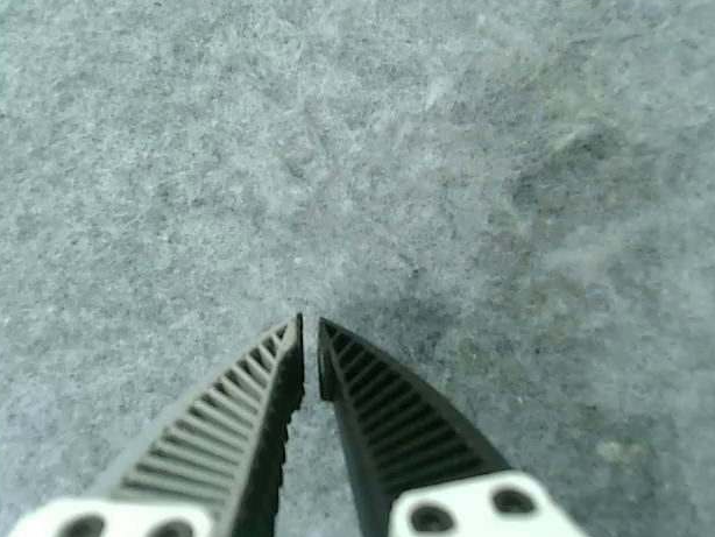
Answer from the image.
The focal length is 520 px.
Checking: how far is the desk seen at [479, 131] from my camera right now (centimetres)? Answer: About 16.6 centimetres from the camera.
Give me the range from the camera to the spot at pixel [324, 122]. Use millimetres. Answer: Around 171 millimetres.
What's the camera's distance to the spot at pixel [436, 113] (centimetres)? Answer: Maybe 16.8 centimetres.
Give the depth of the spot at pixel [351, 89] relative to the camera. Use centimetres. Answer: Estimated at 17.2 centimetres.
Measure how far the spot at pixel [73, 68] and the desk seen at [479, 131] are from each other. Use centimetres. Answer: I'd say 14.0 centimetres.
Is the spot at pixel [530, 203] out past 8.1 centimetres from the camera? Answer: yes
